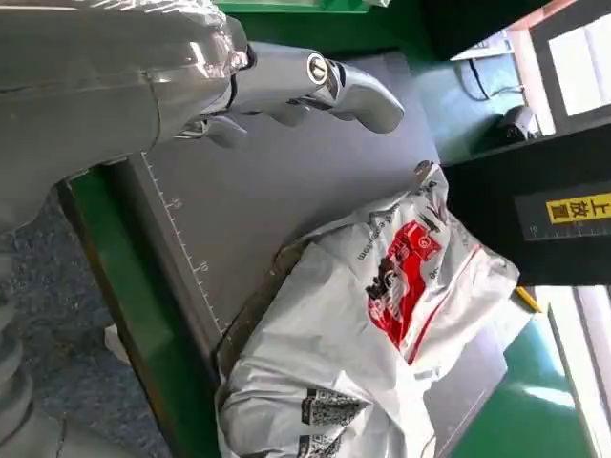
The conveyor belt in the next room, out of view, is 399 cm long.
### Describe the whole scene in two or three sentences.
A grey robotic hand reaches in from the upper left over a dark grey surface marked with a ruler scale. A crumpled white plastic package with red and black printing lies on the surface. Green surfaces surround it, and there is a dark panel with a yellow label on the right.

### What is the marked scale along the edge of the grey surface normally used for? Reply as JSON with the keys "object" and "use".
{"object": "ruler scale", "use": "measuring length"}

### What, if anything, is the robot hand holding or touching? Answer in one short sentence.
The robot hand isn't holding anything.

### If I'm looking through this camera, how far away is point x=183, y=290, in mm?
259 mm.

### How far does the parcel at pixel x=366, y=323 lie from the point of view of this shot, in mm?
267 mm.

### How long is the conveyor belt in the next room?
399 cm

